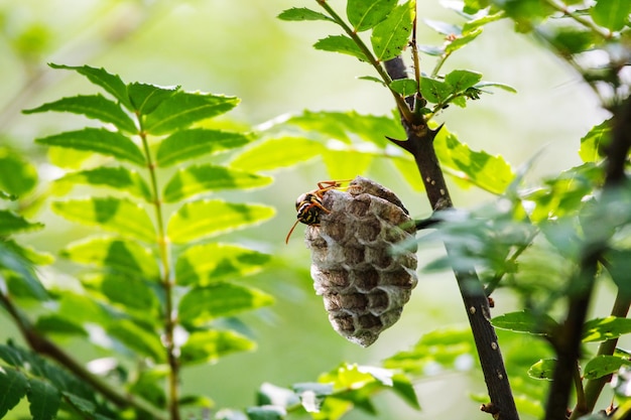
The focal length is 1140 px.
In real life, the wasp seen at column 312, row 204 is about 0.021 m long.
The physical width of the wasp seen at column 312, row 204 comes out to 0.009 m.
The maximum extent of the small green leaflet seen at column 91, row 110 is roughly 0.029 m.
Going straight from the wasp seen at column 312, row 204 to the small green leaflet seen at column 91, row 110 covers 0.064 m.
